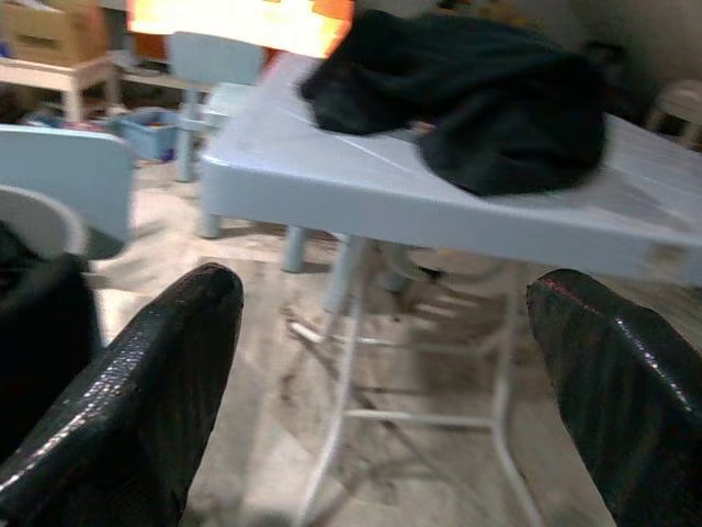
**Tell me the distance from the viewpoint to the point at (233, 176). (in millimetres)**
About 297 mm.

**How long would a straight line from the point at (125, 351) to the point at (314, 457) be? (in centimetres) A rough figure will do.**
They're about 94 cm apart.

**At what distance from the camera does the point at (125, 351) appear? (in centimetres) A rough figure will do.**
6 cm or so.

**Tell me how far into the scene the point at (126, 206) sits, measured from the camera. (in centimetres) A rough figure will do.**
Roughly 61 cm from the viewpoint.

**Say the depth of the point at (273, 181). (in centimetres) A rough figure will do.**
That's 30 cm.

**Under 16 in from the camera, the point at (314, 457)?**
no

